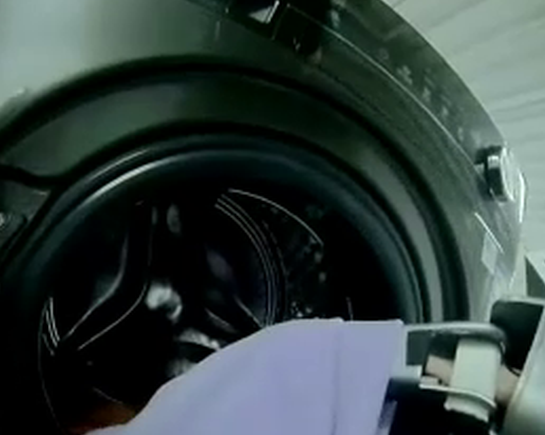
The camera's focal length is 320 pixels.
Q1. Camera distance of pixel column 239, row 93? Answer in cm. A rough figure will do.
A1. Roughly 23 cm.

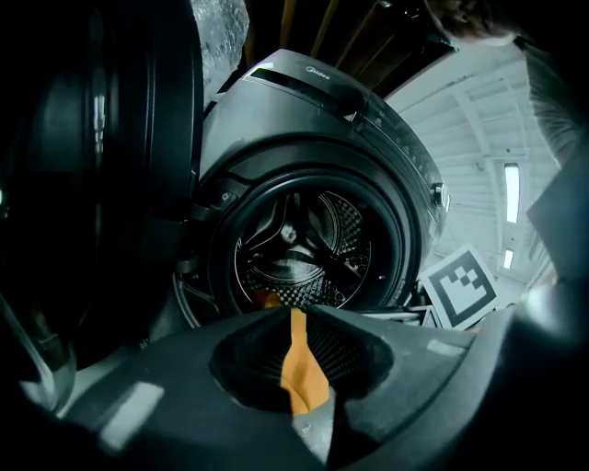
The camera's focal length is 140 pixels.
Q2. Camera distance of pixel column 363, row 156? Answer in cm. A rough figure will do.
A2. Roughly 19 cm.

